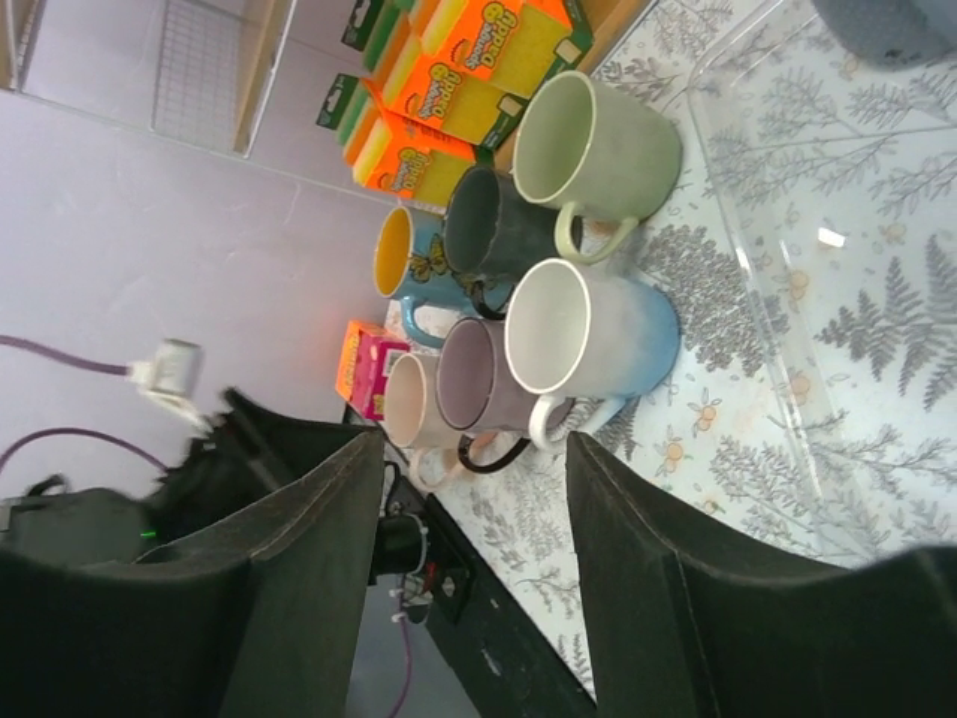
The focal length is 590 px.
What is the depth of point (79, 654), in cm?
4.3
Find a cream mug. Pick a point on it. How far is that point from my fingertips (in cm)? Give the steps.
Where the fingertips would meet: at (473, 441), depth: about 14.9 cm
Cream mug: at (595, 153), depth: about 36.6 cm
Forward = object depth - fingertip depth = 36.6 - 14.9 = 21.7 cm
Right of the fingertips: about 7.4 cm
Down from the fingertips: about -15.2 cm
Straight-line distance = sqrt(forward^2 + right^2 + down^2) = sqrt(21.7^2 + 7.4^2 + (-15.2)^2) = 27.5 cm
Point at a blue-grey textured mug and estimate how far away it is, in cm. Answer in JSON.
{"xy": [413, 272], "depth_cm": 51.0}
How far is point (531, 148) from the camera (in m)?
0.43
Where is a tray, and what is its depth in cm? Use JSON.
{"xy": [832, 150], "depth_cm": 32.2}
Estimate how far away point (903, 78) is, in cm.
29.5
